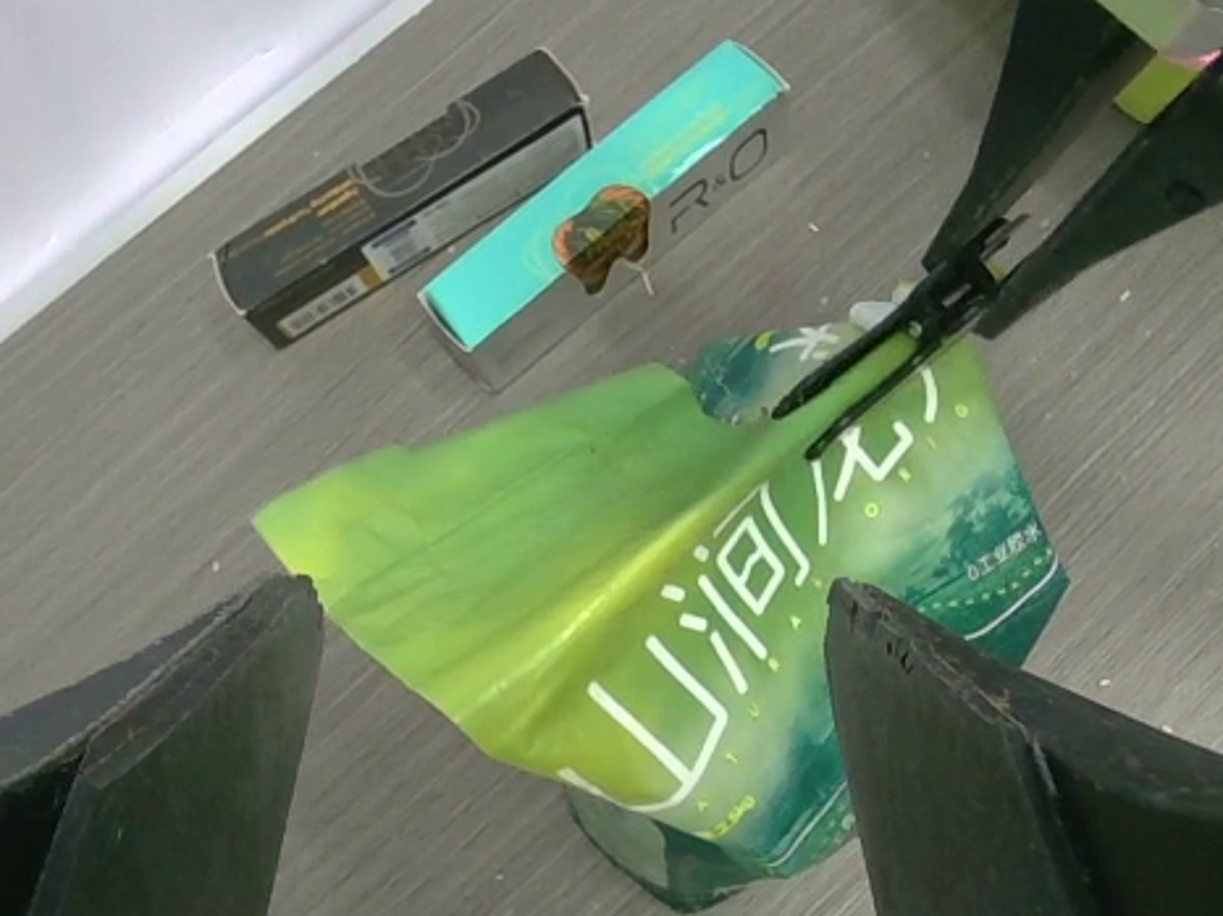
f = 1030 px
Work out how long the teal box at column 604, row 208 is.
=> About 0.190 m, I think.
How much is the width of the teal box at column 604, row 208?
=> 0.058 m wide.
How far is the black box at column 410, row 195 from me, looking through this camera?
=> Estimated at 0.473 m.
